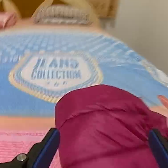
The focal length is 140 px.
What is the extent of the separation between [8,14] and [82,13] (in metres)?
0.82

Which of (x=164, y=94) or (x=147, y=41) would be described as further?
(x=147, y=41)

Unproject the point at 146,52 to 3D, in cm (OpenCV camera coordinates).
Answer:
(88.9, -47.0, 180.1)

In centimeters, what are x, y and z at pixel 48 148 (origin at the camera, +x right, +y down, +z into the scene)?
(-2.7, 4.5, 8.7)

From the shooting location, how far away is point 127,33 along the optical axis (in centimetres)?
193.8

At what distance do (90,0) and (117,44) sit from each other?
1.05m

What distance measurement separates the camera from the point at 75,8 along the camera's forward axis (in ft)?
4.56

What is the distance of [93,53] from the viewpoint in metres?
0.68

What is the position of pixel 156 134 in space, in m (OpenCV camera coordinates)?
(0.056, 0.039, 0.090)

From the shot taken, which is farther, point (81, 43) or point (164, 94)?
point (81, 43)

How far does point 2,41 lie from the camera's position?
0.71 m

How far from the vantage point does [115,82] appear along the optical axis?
46.7cm

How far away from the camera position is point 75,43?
77.3 centimetres

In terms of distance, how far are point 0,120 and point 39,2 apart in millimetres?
1582

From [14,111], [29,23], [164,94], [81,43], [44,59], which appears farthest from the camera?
[29,23]

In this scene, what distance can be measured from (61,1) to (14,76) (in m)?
1.42

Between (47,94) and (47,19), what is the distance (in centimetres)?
116.7

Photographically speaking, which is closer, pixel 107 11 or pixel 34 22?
pixel 34 22

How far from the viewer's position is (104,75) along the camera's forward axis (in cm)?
49.8

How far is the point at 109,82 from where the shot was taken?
46.4 centimetres

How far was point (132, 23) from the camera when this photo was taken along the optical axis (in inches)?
72.71

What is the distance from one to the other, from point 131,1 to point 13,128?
2.08 m

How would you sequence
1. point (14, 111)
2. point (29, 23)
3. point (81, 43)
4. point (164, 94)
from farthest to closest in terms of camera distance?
point (29, 23) > point (81, 43) > point (164, 94) > point (14, 111)
